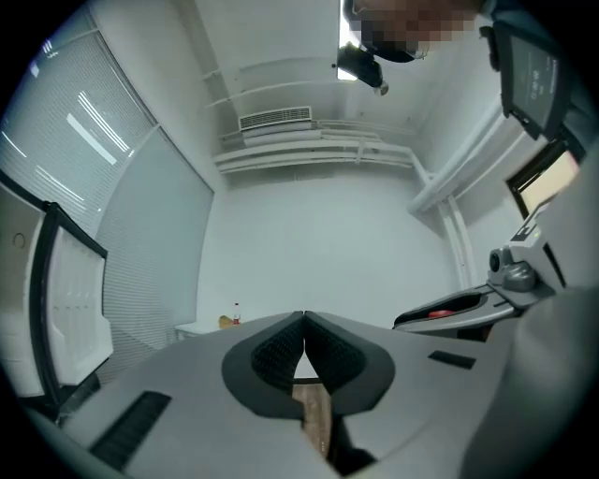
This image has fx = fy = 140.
the depth at the surface at (223, 259) in metres? -> 1.65
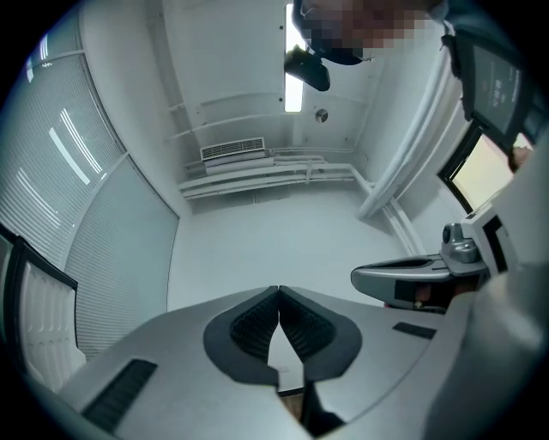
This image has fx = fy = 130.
the depth at the surface at (163, 215) in metres? -> 1.32
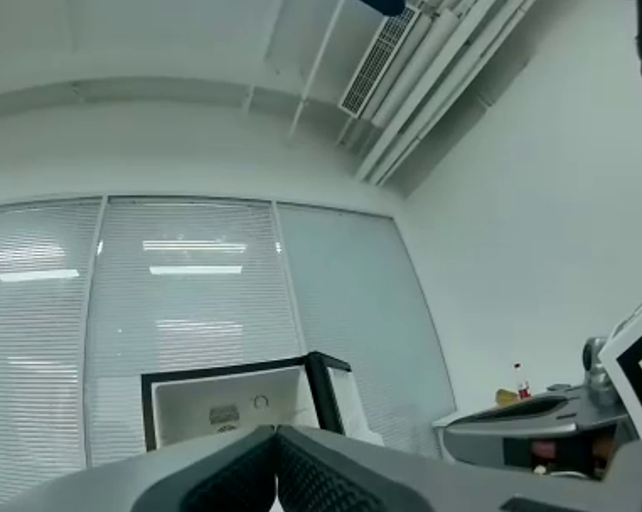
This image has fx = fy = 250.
the depth at the surface at (74, 349) in metres? -> 0.78
